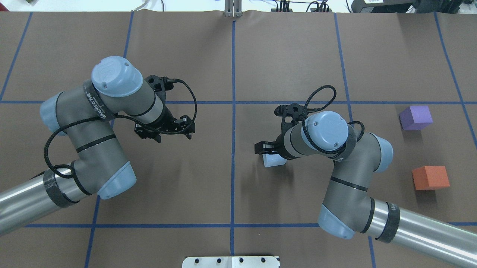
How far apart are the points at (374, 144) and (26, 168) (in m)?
0.971
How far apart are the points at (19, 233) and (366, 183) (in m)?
0.919
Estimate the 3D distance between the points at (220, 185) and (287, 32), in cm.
64.3
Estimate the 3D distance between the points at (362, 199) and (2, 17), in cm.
139.1
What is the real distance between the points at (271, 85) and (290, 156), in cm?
36.7
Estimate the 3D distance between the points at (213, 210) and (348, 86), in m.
0.632
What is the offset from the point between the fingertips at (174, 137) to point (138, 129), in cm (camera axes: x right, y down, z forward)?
-6.9, -2.3, -8.9
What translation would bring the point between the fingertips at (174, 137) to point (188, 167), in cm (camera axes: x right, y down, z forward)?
3.0, 9.3, 6.3
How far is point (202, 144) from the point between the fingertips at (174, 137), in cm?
11.8
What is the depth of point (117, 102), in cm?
48.9
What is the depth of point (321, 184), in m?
0.801
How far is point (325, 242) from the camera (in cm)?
74.4
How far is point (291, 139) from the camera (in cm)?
58.1
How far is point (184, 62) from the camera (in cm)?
95.1
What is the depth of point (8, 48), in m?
0.958
